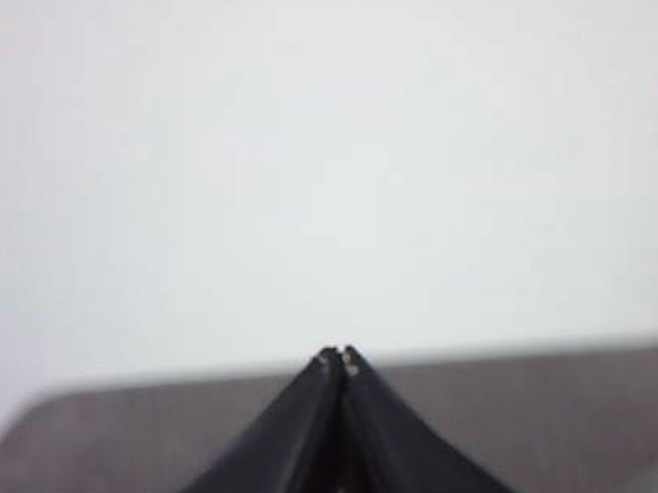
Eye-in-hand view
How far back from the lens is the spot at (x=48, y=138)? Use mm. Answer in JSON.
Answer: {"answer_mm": 783}
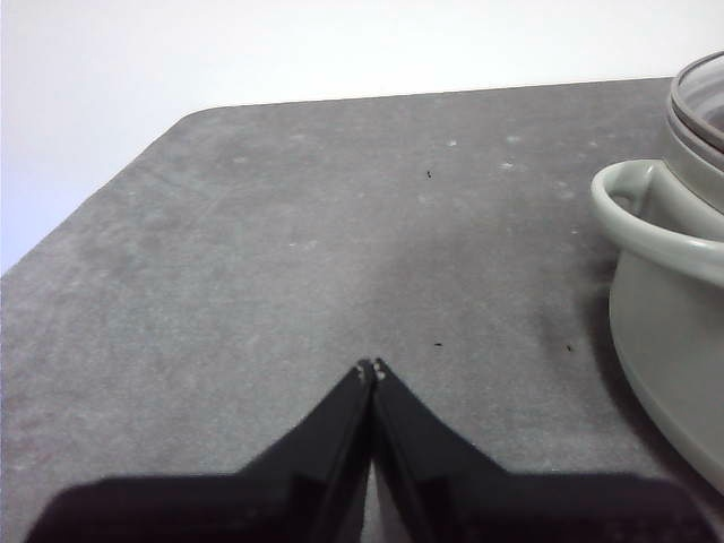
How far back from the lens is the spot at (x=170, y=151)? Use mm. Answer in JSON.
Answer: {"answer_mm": 634}
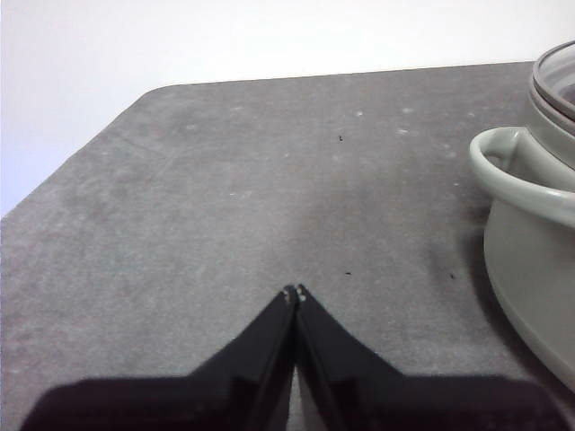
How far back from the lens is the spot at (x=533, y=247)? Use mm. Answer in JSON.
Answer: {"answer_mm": 194}
